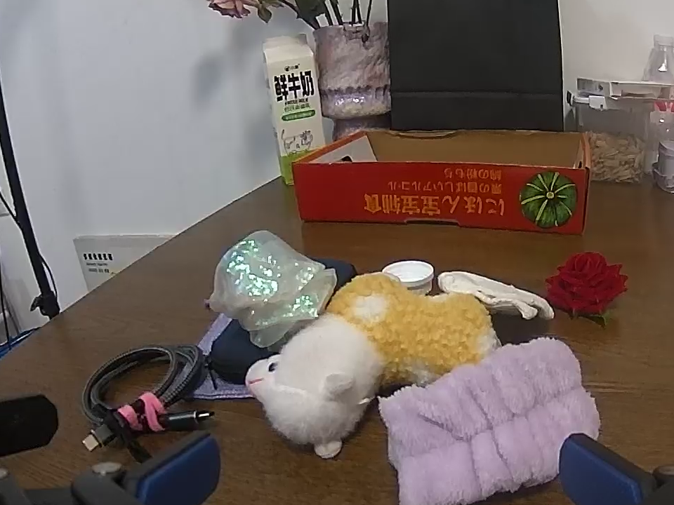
Q1. Which of these two is further from the camera: the purple cloth near 489,427, the orange cardboard box near 493,180?
A1. The orange cardboard box

Q2. How wide is the purple cloth near 489,427, so I know how far to open the claw, in centimetres?
A2. 5.4cm

Q3. What is the depth value of the black paper bag near 473,28, in centimetres?
A3. 63.0cm

